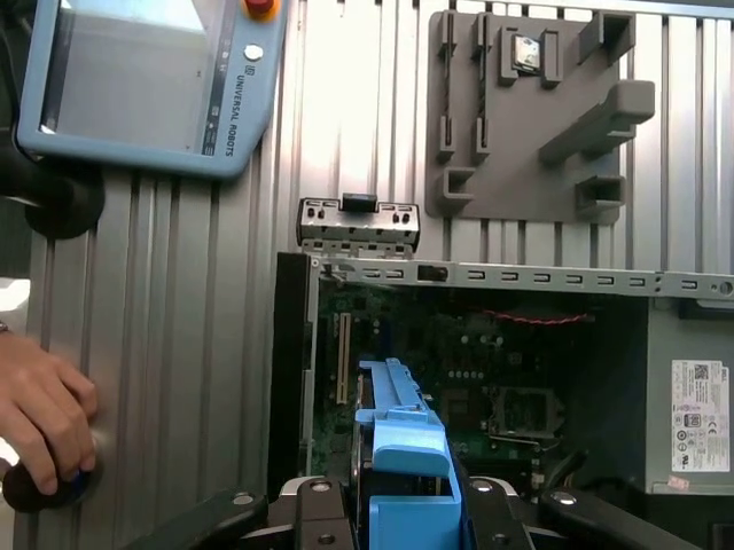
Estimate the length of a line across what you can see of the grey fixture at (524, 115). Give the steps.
Actual size ≈ 20.5 cm
Opposite edges: (428, 113), (649, 119)
Size in pixels = √((649 − 428)² + (119 − 113)²) = 221 px
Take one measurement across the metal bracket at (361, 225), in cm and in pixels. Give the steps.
Actual size ≈ 9.0 cm
Opposite edges: (297, 223), (420, 228)
Size in pixels = √((420 − 297)² + (228 − 223)²) = 123 px
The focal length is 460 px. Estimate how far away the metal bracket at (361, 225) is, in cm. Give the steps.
Distance = focal length × actual size / size in pixels = 460 × 9.0 / 123 = 33.7 cm
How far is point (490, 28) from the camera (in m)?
0.47
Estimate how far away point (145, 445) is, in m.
0.45
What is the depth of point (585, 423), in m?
0.39
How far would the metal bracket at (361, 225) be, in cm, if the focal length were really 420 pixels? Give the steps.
Distance = focal length × actual size / size in pixels = 420 × 9.0 / 123 = 30.7 cm
